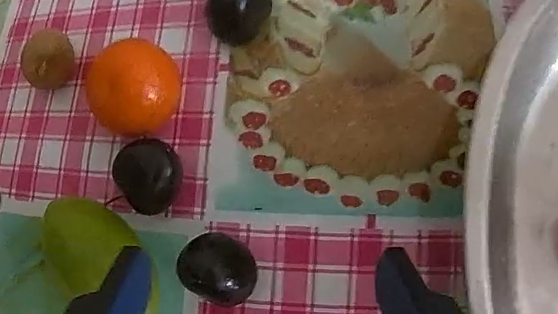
1. Left or right: which way does the dark plum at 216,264 travel to reach the green fruit at 86,236 in this shot?
left
2. Is the orange at 133,86 less than 6 centimetres wide from edge to edge? Answer yes or no.
Yes.
3. For reaching the dark plum, does the orange at 133,86 go up or down in the picture?
down
4. Is the dark plum narrower than 6 centimetres or not? Answer yes or no.
Yes.
5. Which horizontal direction should the orange at 133,86 be moved so that it is in the centre of the image, not off to one side?
right
6. Compared to the green fruit at 86,236, which way vertically is the orange at 133,86 in the image, down or up?
up
